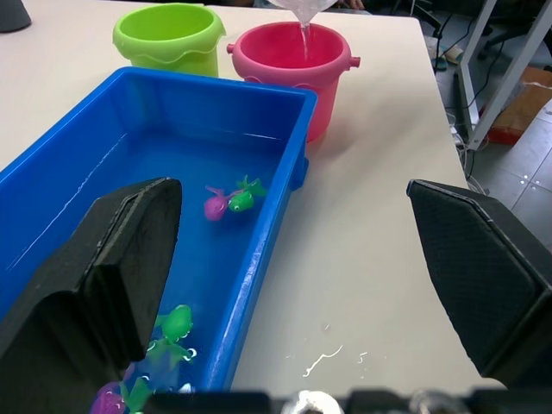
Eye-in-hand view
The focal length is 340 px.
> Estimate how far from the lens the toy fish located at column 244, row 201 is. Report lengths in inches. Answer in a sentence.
Measured from the camera, the toy fish located at column 244, row 201 is 10.9 in away.
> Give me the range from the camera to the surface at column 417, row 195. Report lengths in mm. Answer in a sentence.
In camera coordinates, the surface at column 417, row 195 has a depth of 95 mm.
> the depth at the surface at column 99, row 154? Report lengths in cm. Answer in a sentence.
The estimated depth of the surface at column 99, row 154 from the camera is 30.7 cm.
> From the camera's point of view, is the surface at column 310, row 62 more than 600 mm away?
no
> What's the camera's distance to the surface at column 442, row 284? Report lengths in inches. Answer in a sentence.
The surface at column 442, row 284 appears at a camera distance of 3.3 in.
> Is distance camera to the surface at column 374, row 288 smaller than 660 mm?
yes
